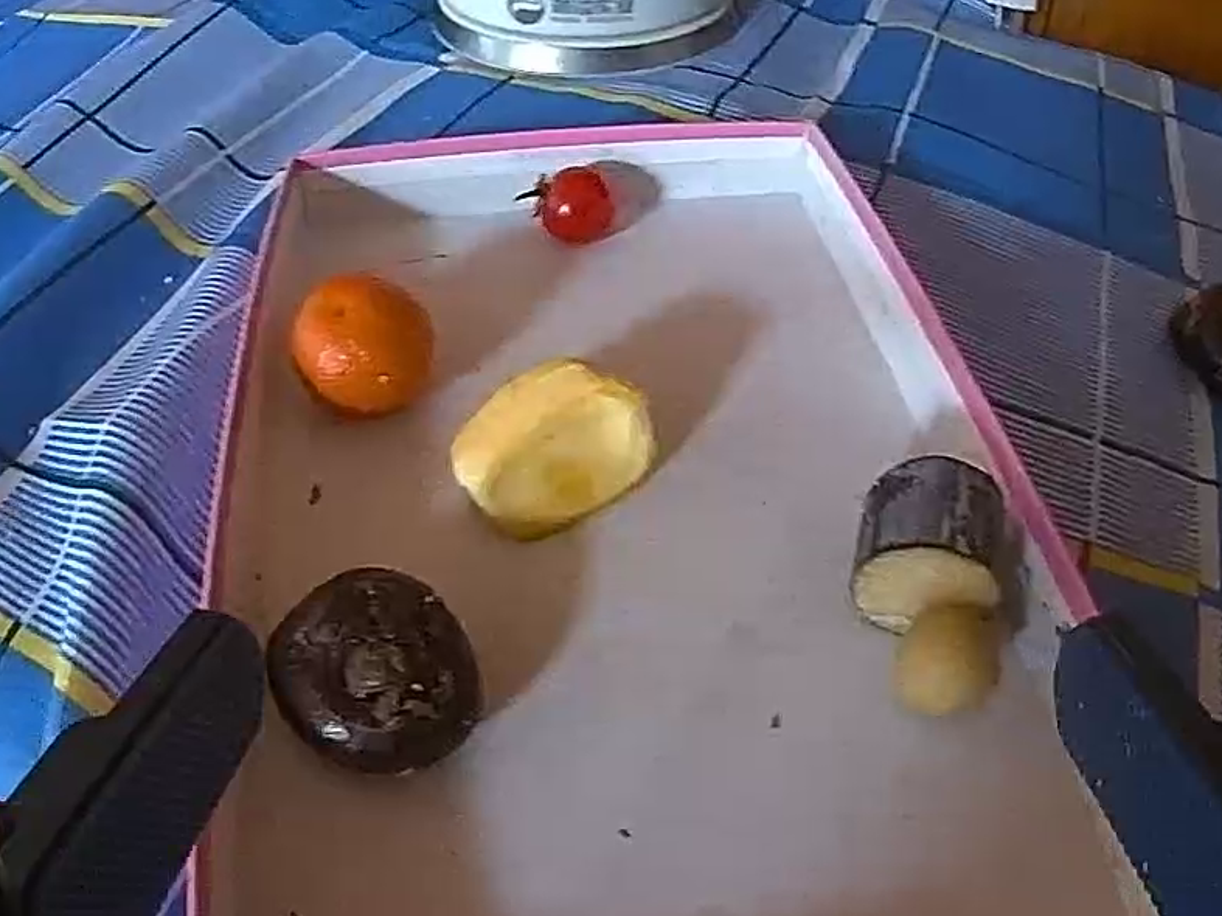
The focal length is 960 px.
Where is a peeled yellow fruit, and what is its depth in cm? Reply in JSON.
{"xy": [553, 447], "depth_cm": 23.0}
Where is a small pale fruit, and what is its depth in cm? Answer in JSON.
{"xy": [946, 662], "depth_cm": 19.0}
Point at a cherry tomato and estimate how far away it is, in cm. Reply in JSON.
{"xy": [576, 204], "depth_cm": 31.1}
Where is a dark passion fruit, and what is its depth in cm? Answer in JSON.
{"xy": [374, 669], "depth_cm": 17.7}
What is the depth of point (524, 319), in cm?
29.3
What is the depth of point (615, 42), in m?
0.42
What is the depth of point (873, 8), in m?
0.51
